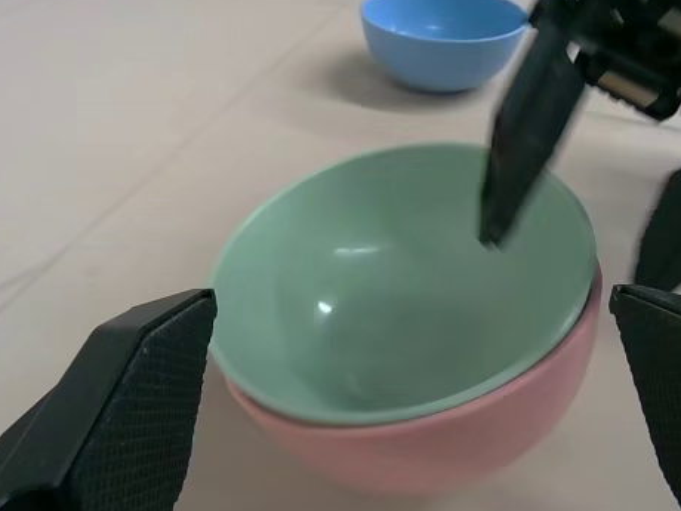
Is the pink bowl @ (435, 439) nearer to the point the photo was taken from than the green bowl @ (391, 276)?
Yes.
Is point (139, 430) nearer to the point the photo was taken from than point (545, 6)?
Yes.
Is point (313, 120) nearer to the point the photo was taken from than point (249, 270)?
No.
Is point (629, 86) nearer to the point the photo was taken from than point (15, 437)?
No.
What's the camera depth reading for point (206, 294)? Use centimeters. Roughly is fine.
Approx. 10 cm.
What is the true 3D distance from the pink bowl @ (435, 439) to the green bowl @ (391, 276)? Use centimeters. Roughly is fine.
Approx. 11 cm.
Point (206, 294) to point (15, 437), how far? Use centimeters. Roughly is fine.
Approx. 4 cm.
